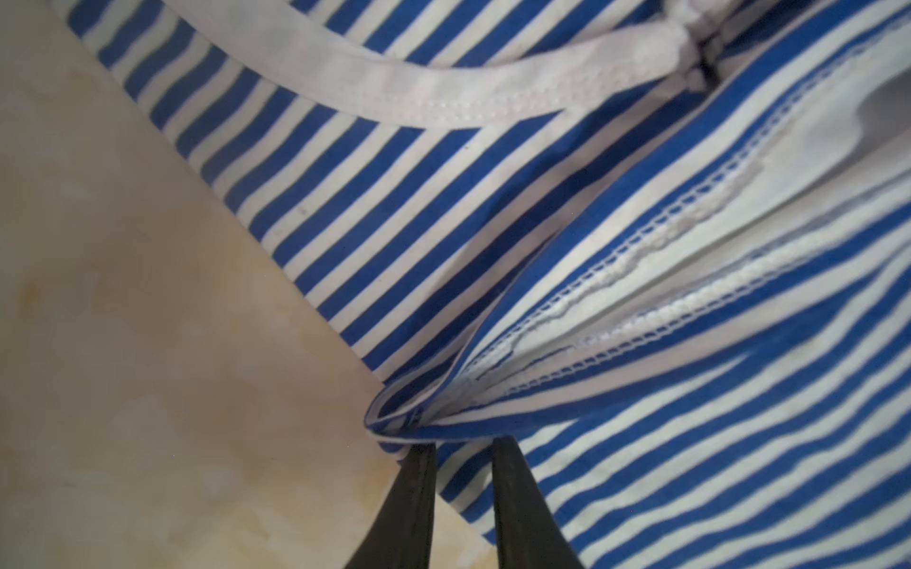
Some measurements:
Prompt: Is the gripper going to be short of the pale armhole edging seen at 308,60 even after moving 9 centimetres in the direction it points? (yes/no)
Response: no

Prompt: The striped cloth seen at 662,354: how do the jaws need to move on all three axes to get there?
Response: 5 centimetres to the right, then 3 centimetres up, then 0 centimetres forward

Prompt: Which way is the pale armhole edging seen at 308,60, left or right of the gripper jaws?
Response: left

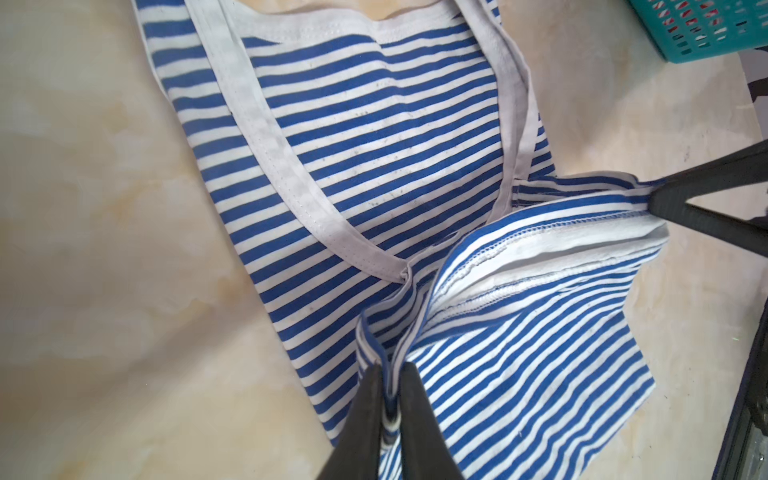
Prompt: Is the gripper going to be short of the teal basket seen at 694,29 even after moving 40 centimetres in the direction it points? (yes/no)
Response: no

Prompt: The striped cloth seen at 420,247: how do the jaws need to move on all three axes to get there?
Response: 2 centimetres to the right, then 1 centimetre up, then 8 centimetres forward

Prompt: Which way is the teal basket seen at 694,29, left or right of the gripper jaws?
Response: right

